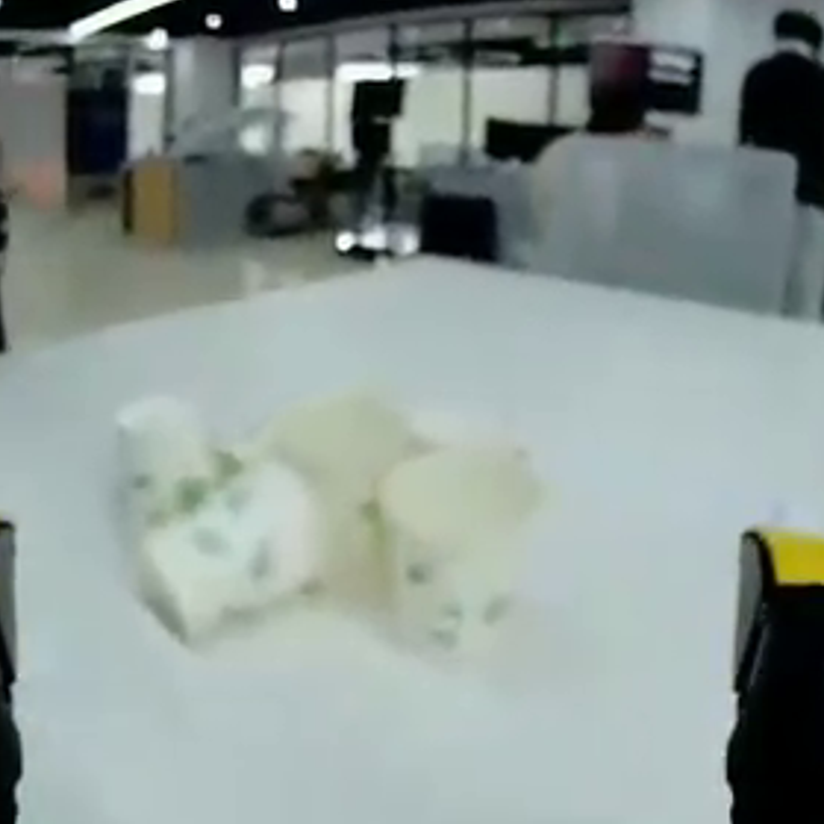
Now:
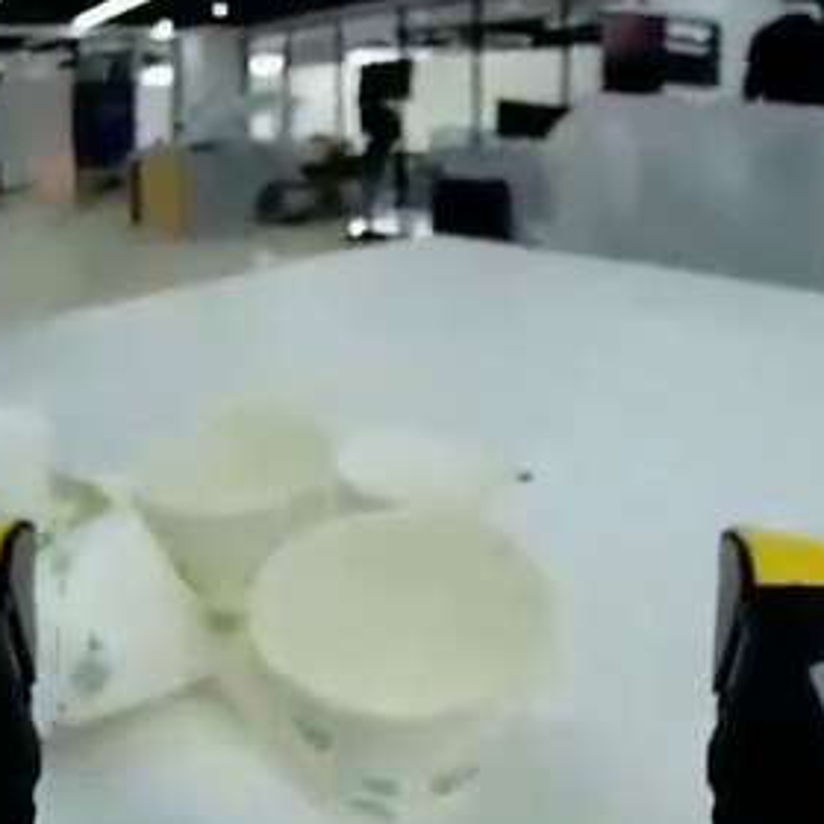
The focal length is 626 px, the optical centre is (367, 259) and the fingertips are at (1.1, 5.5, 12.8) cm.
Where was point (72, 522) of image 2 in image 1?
[226, 477]
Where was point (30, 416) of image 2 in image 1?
[182, 407]
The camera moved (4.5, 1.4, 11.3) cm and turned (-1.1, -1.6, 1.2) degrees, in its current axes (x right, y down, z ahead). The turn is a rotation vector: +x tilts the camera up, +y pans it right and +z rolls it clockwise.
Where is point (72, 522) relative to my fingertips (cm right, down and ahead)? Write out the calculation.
Same point in image 1: (226, 477)
Lens distortion: too large to triangulate
Depth ≈ 18.9 cm
Right of the camera ≈ -10.5 cm
Down from the camera ≈ 9.3 cm
Offset = (right, down, depth) − fingertips = (-10.5, 9.3, 18.9) − (1.1, 5.5, 12.8) = (-11.6, 3.8, 6.1) cm
Between the fingers? no
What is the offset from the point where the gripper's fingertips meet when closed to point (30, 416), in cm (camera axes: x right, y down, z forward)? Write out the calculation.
Same point in image 1: (182, 407)
Lens distortion: too large to triangulate
Depth ≈ 22.1 cm
Right of the camera ≈ -13.6 cm
Down from the camera ≈ 6.3 cm
Offset = (right, down, depth) − fingertips = (-13.6, 6.3, 22.1) − (1.1, 5.5, 12.8) = (-14.7, 0.8, 9.3) cm
Between the fingers? no
